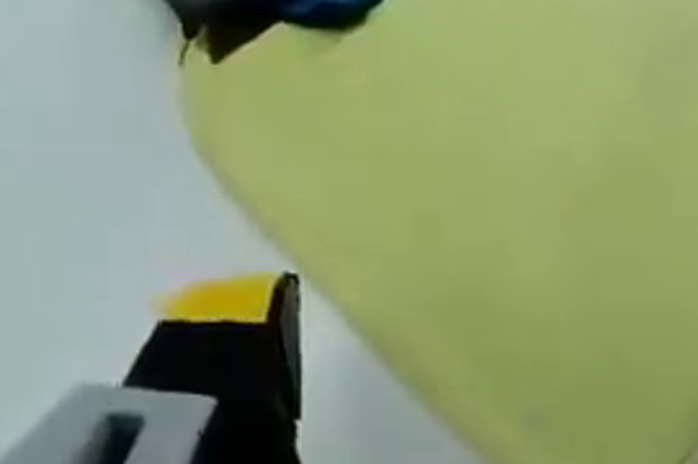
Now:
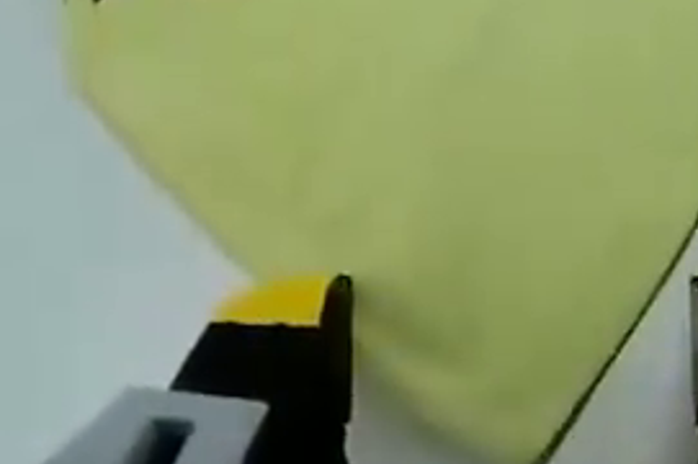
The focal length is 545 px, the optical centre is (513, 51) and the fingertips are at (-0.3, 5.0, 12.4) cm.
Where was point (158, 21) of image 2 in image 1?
[287, 98]
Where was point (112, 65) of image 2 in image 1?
[234, 132]
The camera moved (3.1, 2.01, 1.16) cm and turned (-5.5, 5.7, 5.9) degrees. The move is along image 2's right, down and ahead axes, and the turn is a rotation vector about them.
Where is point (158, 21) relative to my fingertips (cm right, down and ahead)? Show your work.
In image 1: (287, 98)
Lens distortion: too large to triangulate
Estimated depth ≈ 17.1 cm
Right of the camera ≈ -13.2 cm
Down from the camera ≈ -1.1 cm
From the fingertips = (right, down, depth) − fingertips = (-13.2, -1.1, 17.1) − (-0.3, 5.0, 12.4) = (-12.9, -6.1, 4.7) cm
If I closed now, would that point be between the fingertips? no
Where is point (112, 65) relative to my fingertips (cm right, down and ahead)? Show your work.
In image 1: (234, 132)
Lens distortion: too large to triangulate
Estimated depth ≈ 15.7 cm
Right of the camera ≈ -14.5 cm
Down from the camera ≈ 0.5 cm
From the fingertips = (right, down, depth) − fingertips = (-14.5, 0.5, 15.7) − (-0.3, 5.0, 12.4) = (-14.2, -4.5, 3.3) cm
If I closed now, would that point be between the fingertips? no
